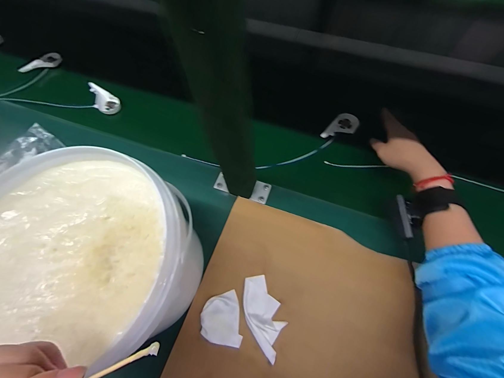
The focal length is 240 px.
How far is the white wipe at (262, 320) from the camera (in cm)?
34.8
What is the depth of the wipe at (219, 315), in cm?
34.9
